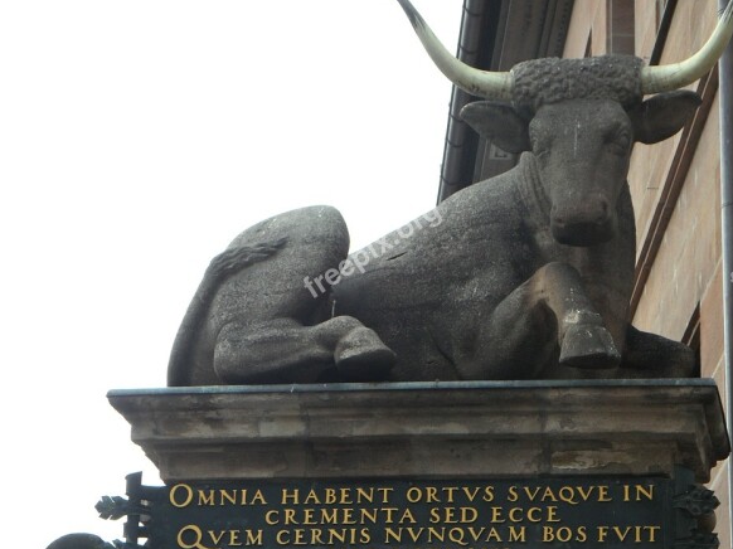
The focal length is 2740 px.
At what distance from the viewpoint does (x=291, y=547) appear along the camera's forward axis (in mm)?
12818

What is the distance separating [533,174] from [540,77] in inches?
19.2

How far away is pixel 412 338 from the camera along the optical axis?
13.7 m

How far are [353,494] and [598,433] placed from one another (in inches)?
47.0

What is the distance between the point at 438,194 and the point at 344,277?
17.1 metres

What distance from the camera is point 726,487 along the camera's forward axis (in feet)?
53.2

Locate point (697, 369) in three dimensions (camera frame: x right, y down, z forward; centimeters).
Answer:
(218, 63, 1804)

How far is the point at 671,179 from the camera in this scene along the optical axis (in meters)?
18.9

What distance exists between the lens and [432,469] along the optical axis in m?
12.9

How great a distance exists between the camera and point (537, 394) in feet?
41.9

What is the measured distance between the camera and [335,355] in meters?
13.3

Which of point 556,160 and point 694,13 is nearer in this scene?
point 556,160

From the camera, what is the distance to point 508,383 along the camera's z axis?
1280 cm

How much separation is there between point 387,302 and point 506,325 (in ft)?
2.35

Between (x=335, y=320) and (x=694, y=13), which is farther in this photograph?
(x=694, y=13)

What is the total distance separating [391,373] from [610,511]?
1429 mm

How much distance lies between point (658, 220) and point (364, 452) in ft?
23.4

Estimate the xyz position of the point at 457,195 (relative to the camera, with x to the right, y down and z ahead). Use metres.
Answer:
(0.47, -0.41, 14.16)

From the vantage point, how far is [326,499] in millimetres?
12935

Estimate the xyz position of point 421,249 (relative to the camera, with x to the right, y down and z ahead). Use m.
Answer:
(0.28, -0.12, 13.92)
